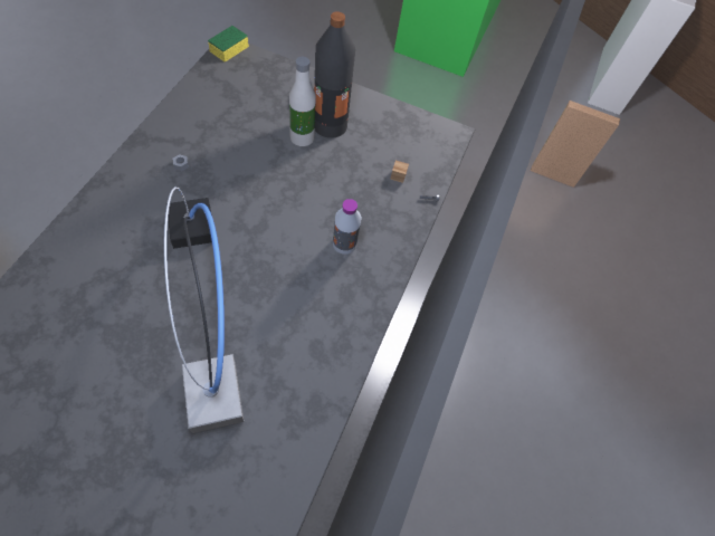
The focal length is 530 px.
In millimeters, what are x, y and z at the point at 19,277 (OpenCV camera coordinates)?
(-686, 19, 1082)

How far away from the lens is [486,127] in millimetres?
2689

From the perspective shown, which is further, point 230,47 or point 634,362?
point 634,362

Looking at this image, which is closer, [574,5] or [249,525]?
[574,5]

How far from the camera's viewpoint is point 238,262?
114.6 centimetres

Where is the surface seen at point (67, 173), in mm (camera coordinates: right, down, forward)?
(-1258, -410, 2311)

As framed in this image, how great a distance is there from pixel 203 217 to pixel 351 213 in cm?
33.0

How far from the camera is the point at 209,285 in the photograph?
111.4cm

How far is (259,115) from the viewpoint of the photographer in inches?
53.54

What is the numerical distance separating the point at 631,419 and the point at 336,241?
1515 millimetres

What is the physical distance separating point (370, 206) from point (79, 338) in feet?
2.206

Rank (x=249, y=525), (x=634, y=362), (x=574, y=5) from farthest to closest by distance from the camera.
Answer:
(x=634, y=362), (x=249, y=525), (x=574, y=5)

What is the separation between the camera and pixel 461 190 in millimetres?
2475

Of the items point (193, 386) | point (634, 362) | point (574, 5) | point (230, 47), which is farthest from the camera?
point (634, 362)

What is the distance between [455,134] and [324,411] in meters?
0.797

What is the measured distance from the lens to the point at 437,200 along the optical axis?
1.270m

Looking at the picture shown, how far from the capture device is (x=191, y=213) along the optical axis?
3.713ft

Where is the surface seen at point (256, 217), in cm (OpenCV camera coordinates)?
(-22.9, -11.5, 120.8)

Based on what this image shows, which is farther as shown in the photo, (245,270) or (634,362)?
(634,362)

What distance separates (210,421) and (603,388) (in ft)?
5.460

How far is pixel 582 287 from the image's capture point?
227.7 centimetres

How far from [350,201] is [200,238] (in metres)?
0.334

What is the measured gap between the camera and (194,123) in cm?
132.7
